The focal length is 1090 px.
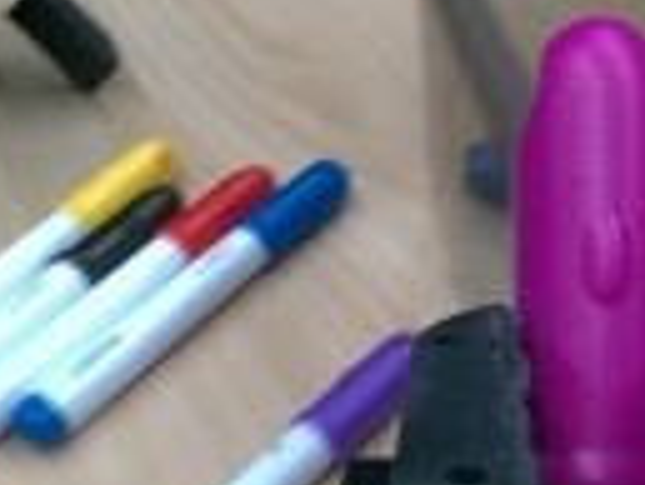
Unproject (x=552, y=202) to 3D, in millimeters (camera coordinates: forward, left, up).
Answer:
(104, -22, 4)

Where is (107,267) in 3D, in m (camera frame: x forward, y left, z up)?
(0.341, 0.063, -0.008)

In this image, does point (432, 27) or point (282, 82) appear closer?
point (432, 27)

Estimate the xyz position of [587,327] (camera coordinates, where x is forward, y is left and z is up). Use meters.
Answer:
(0.097, -0.024, -0.008)

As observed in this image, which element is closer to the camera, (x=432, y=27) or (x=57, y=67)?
(x=432, y=27)

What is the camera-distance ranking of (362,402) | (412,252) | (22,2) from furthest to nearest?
1. (22,2)
2. (412,252)
3. (362,402)

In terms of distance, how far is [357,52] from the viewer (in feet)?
1.465

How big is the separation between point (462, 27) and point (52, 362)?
0.519 feet

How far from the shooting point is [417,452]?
7.9 cm

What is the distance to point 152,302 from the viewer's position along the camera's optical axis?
1.070 ft

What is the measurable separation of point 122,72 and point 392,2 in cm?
11.7

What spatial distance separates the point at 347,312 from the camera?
1.118 ft

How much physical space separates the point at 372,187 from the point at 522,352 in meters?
0.284

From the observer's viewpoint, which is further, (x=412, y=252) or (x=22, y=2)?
(x=22, y=2)

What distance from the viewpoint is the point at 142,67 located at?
0.442 m

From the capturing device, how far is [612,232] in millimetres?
99

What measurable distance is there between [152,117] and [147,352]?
5.00 inches

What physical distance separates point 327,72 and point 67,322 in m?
0.163

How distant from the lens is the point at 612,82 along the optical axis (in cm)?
10.7

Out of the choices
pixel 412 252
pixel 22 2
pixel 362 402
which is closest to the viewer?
pixel 362 402

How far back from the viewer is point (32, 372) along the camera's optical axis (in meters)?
0.312

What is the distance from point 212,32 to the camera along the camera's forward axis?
0.459m
